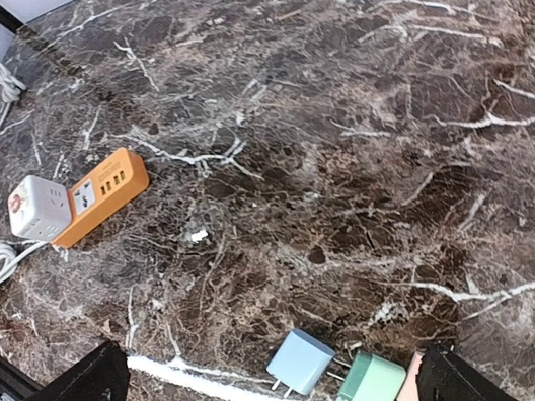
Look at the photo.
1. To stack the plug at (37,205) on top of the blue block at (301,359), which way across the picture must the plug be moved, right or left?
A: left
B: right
B
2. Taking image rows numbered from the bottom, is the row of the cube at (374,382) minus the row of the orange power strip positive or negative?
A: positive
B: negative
B
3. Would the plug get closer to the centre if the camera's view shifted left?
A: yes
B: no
A
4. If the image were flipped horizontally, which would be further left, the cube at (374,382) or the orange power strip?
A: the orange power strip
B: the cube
B
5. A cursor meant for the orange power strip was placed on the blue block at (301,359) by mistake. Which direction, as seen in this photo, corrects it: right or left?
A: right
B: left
B
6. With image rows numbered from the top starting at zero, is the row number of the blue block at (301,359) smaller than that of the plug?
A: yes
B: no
B
